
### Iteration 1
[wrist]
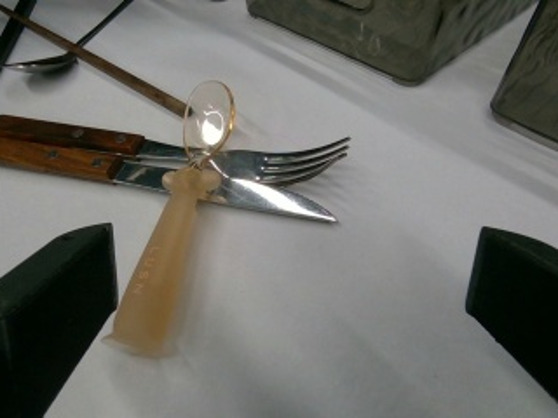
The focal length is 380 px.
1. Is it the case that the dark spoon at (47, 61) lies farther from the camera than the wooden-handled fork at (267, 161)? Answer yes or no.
yes
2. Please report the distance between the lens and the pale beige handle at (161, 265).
5.4 in
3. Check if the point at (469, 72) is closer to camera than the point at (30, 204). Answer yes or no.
no

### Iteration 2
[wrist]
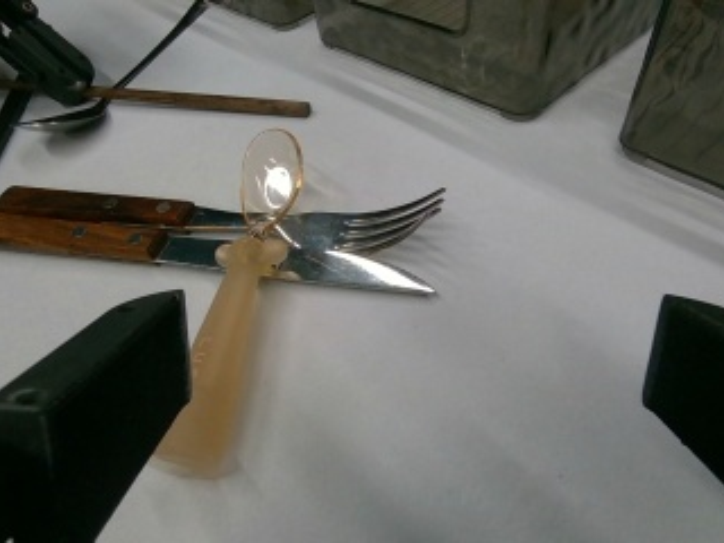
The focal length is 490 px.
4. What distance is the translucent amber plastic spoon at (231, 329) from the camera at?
6.0 in
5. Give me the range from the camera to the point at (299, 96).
10.3 in
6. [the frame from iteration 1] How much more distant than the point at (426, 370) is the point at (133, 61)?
5.1 in
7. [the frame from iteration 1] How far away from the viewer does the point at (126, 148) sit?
7.3 in

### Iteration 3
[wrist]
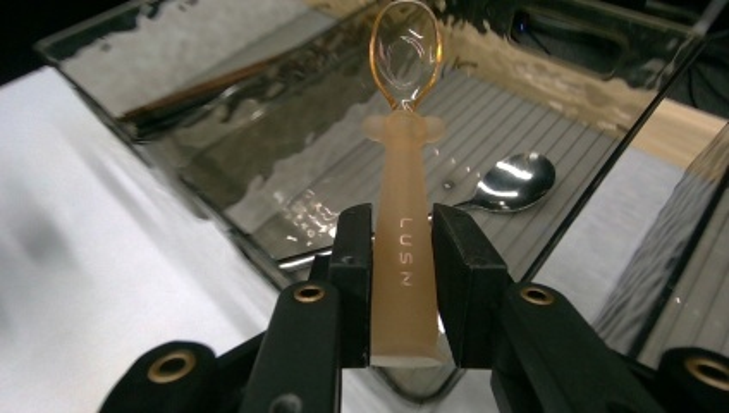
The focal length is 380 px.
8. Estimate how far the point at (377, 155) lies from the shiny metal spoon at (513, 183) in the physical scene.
3.8 in
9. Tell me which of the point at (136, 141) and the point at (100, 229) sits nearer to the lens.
the point at (136, 141)
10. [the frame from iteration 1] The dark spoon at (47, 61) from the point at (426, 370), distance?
11.2 in
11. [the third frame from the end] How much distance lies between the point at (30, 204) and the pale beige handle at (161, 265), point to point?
3.6 in
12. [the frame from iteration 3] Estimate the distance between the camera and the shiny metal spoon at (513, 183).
8.9 in
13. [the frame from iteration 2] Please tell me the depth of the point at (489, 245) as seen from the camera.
7.0 in
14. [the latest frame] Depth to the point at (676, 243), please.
5.9 in
